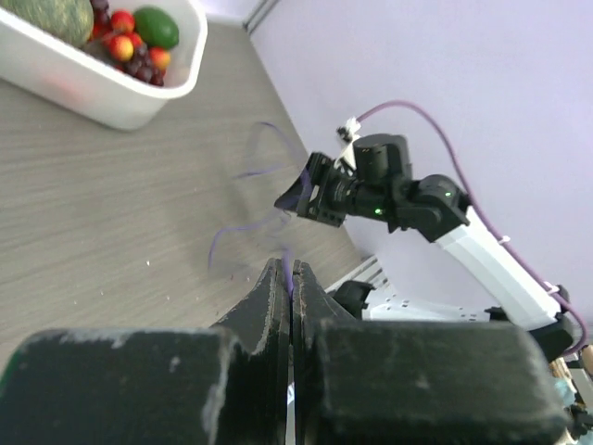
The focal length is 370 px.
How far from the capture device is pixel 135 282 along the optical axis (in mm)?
537

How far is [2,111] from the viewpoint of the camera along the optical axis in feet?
1.644

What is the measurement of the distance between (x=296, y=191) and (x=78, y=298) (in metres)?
0.345

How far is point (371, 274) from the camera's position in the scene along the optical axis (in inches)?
36.64

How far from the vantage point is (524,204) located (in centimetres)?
71.3

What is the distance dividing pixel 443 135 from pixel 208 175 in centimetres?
49.1

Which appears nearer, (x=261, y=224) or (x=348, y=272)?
(x=261, y=224)

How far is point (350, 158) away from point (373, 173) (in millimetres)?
85

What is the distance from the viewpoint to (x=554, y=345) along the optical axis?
466 mm

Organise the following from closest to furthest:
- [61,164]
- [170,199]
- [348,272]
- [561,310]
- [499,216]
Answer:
[561,310] < [61,164] < [170,199] < [499,216] < [348,272]

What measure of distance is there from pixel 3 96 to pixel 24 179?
12.9 centimetres

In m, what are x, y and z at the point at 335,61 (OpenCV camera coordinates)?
(0.093, -0.396, 0.881)

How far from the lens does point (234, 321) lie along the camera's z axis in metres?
0.084

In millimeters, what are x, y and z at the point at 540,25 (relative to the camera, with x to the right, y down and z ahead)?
(426, -349, 631)

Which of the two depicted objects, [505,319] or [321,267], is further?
[321,267]

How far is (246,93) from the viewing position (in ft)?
2.865

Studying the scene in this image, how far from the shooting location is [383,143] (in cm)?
46.2

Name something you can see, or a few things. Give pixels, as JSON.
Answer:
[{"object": "cables", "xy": [246, 226]}]
